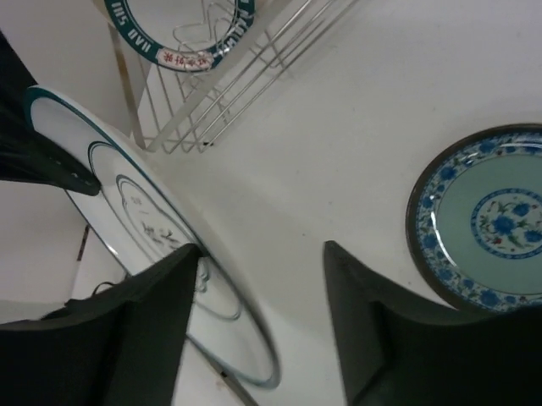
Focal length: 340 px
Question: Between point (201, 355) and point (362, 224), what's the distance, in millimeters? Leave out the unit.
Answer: 304

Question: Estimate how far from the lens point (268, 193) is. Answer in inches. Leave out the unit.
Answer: 16.4

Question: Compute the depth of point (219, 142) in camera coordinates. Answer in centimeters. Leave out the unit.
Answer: 48.2

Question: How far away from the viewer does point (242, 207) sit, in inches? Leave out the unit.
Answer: 17.6

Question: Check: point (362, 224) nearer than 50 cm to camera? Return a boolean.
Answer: True

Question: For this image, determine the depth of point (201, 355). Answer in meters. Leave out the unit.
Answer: 0.473

